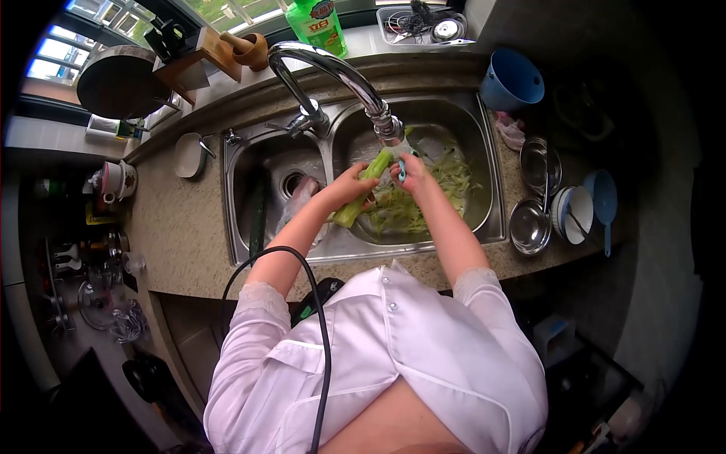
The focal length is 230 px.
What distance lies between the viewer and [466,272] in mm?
349

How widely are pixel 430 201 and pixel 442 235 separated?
0.228ft

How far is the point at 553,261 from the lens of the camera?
500 mm

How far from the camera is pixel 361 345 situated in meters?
0.226

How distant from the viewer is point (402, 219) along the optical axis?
74.2cm

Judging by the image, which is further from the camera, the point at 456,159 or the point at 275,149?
the point at 275,149

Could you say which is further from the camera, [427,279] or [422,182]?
[427,279]

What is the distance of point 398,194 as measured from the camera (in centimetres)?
64.0

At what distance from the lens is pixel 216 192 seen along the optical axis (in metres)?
0.615

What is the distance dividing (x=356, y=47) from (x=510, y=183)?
1.755ft

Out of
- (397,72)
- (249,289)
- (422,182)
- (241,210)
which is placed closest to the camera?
(249,289)

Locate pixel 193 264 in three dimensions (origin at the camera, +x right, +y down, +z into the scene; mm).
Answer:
(-543, 144, 641)

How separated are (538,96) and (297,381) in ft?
2.241

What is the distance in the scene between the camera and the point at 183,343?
82.3cm

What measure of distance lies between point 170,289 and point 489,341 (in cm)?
99.0

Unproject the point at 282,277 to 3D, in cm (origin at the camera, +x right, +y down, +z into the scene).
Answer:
(-12.2, 9.3, 37.4)

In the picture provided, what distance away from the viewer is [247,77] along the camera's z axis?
510 mm

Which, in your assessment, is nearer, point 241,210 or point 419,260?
point 419,260

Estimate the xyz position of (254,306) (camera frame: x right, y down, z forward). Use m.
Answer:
(-0.144, 0.120, 0.298)

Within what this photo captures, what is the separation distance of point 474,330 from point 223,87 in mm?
797

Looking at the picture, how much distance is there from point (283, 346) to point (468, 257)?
1.031ft

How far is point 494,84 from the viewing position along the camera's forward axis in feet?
1.315

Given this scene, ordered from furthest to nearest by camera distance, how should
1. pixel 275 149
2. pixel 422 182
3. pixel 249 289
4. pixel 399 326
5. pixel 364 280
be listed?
pixel 275 149, pixel 422 182, pixel 364 280, pixel 249 289, pixel 399 326
